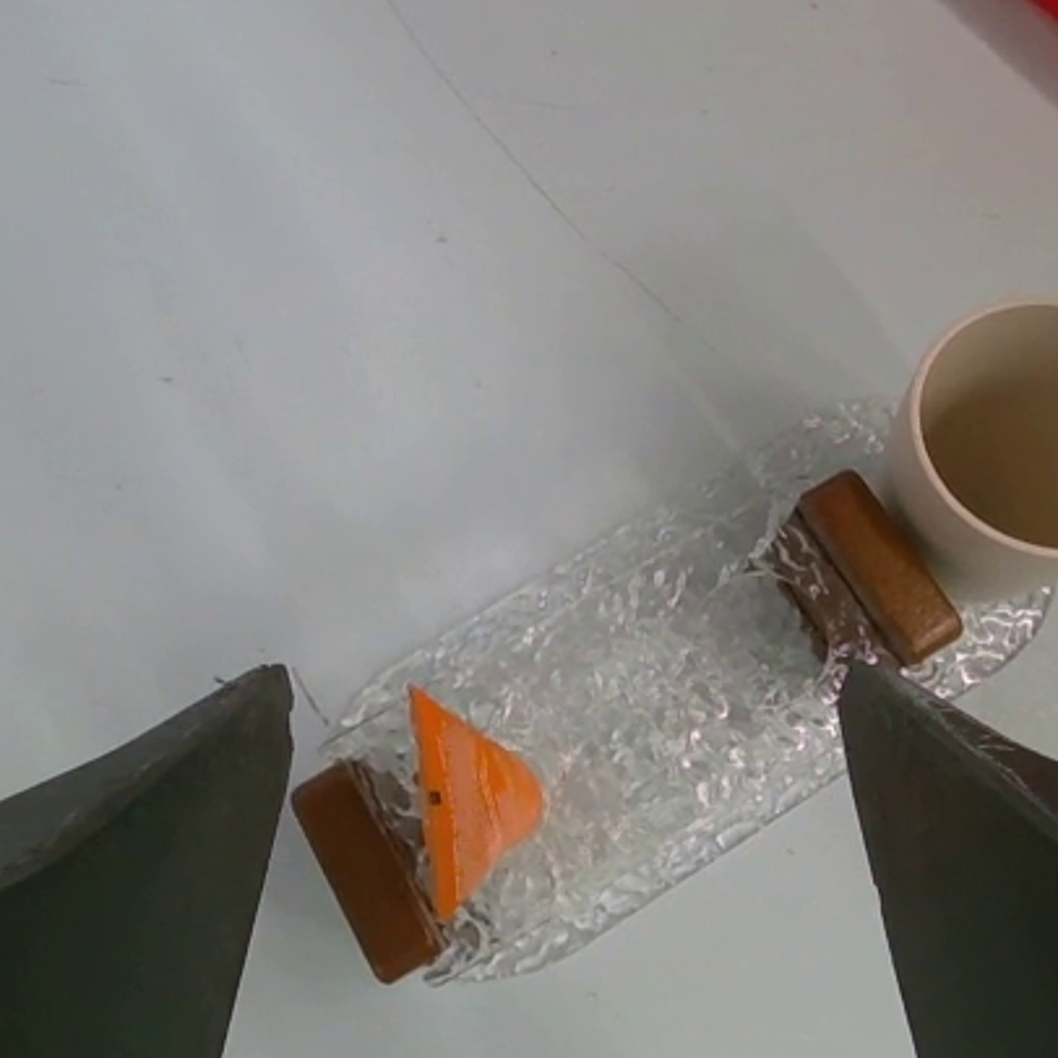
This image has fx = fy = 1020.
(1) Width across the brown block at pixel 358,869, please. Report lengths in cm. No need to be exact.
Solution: 2 cm
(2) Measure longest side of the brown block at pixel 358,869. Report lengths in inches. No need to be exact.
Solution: 2 in
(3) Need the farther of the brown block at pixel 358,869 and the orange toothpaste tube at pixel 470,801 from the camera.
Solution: the brown block
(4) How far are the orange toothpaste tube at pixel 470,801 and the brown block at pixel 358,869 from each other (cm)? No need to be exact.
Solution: 7 cm
